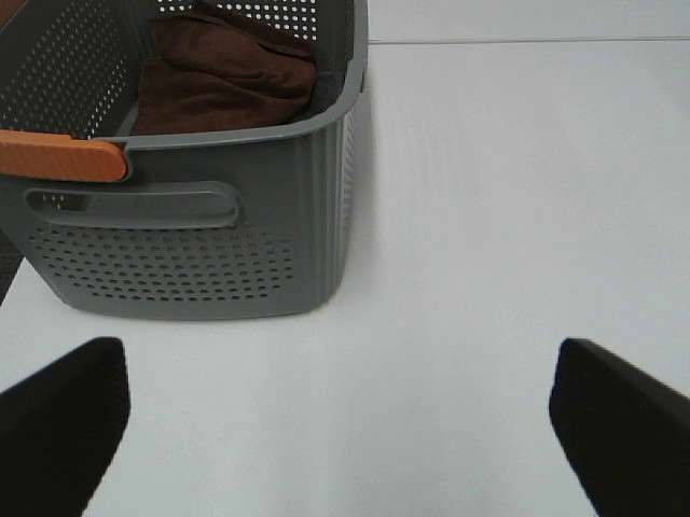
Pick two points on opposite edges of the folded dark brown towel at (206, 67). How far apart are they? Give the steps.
Actual size ≈ 17.0 cm
Edge pixels: (141, 67), (316, 67)
Size in pixels = 316 - 141 = 175 px
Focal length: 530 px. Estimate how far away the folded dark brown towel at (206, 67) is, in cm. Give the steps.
Distance = focal length * actual size / size in pixels = 530 * 17.0 / 175 = 51.5 cm
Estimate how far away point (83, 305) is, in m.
0.38
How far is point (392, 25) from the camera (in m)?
0.64
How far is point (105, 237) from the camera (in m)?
0.30
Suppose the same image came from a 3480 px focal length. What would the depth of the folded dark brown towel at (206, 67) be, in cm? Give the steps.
Distance = focal length * actual size / size in pixels = 3480 * 17.0 / 175 = 338.1 cm
